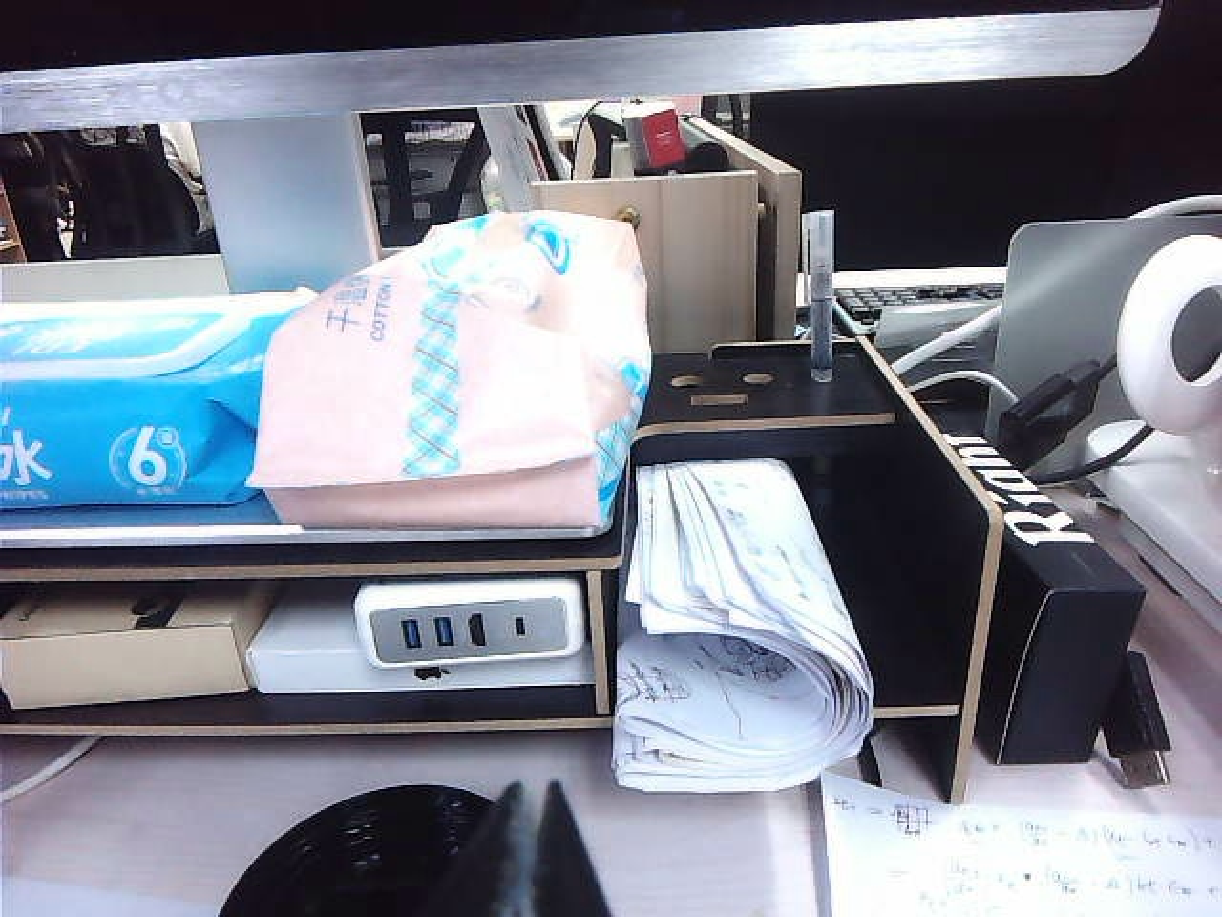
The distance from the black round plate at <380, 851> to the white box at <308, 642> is 8 cm.
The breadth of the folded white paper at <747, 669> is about 6 cm.
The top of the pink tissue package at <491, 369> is 19 cm above the work surface.
